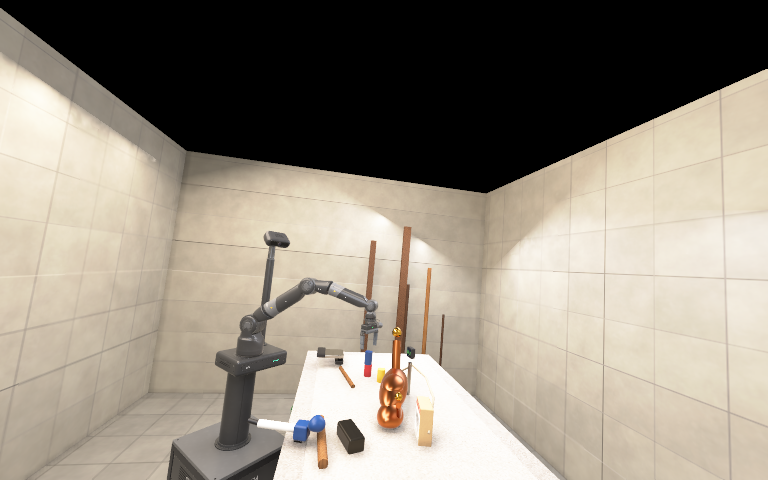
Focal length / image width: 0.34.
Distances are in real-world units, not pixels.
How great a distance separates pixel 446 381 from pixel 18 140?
260.5 cm

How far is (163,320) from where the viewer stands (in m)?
2.827

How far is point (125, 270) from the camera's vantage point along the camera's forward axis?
2.283 metres

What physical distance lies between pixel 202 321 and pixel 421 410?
2.725 metres

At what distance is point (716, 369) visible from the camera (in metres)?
1.335

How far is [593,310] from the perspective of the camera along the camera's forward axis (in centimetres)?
198.1

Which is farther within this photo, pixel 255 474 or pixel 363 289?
pixel 363 289

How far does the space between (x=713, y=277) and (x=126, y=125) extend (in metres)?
3.774

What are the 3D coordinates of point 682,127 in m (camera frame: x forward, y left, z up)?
(1.570, -1.655, 0.624)

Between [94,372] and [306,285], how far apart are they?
184.8cm

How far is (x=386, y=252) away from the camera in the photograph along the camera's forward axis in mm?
3292

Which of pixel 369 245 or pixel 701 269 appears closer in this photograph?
pixel 701 269

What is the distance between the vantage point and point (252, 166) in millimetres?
3096

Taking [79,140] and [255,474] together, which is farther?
[79,140]

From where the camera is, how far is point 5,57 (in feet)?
4.424

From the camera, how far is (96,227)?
6.438 feet

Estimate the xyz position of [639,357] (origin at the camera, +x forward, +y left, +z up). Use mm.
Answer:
(1664, -1501, -690)

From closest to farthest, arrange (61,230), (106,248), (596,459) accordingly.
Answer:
1. (61,230)
2. (596,459)
3. (106,248)

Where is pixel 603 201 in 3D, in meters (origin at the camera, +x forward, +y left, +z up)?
(1.991, -1.544, 0.271)

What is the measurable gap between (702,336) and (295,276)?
3049mm

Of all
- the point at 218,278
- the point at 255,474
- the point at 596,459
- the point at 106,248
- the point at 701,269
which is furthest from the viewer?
the point at 218,278

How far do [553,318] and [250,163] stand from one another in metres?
3.302

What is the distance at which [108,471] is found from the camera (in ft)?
5.802
